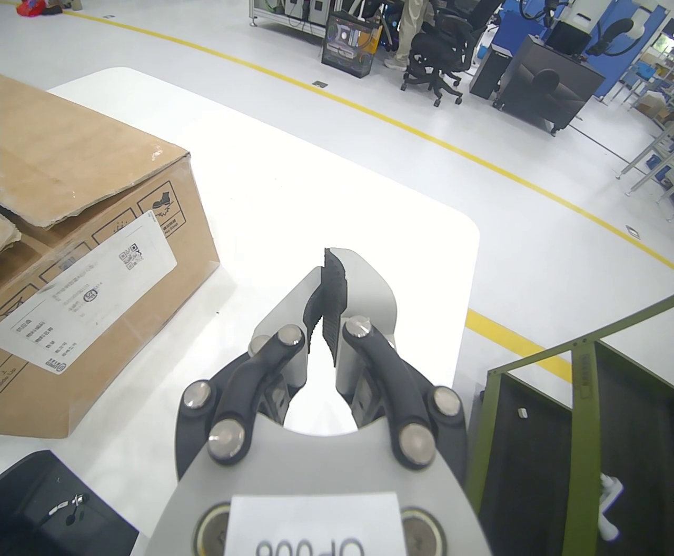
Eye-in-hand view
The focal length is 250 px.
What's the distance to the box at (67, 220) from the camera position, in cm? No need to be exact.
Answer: It's roughly 16 centimetres from the lens.
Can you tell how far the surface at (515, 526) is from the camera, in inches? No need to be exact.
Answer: About 24 inches.
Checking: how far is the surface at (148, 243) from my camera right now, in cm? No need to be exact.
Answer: About 22 centimetres from the camera.
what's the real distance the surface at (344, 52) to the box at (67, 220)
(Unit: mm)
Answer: Straight line: 3042 millimetres.
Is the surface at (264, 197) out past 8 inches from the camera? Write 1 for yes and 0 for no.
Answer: 1
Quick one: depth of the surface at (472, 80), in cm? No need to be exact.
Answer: 277 centimetres from the camera.
